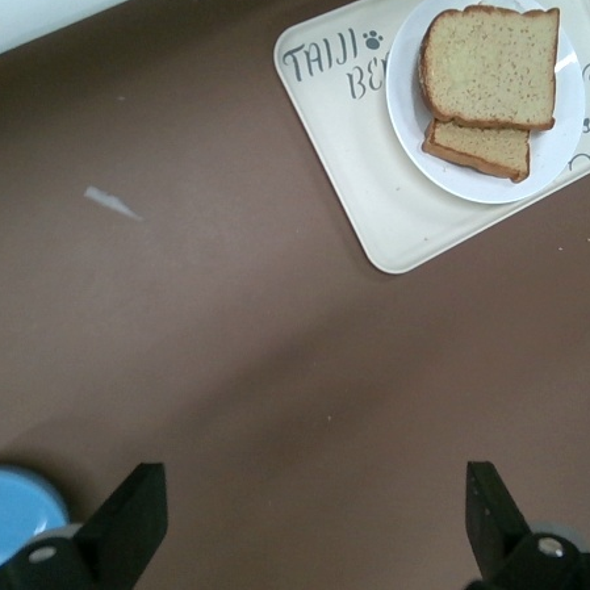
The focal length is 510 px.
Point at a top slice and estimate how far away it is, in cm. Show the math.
Location: (486, 58)
Endpoints: (484, 127), (491, 6)
Size in the image = sqrt((491 - 484)**2 + (127 - 6)**2) = 121 px
Real size ~ 11.2 cm
Distance = focal length * real size / size in the image = 510 * 11.2 / 121 = 47.2 cm
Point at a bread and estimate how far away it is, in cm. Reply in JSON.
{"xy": [493, 150], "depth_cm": 51.9}
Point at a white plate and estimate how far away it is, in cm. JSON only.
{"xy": [551, 146], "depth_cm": 57.2}
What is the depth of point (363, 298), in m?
0.524
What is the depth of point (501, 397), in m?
0.565
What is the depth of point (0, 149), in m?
0.440
